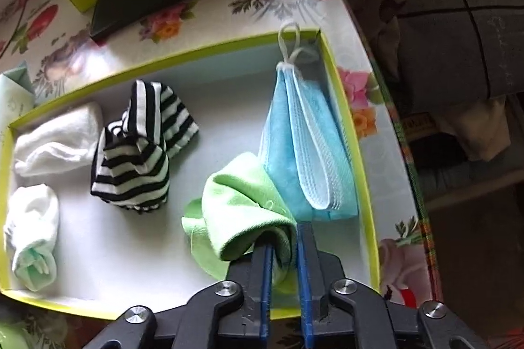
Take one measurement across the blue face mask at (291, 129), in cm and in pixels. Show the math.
Real size ≈ 4.0 cm
Edges: (261, 140), (333, 115)
Apparent size = √((333 - 261)² + (140 - 115)²) = 76 px
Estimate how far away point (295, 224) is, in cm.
11.5
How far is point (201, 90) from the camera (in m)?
0.192
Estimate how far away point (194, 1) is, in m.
0.230
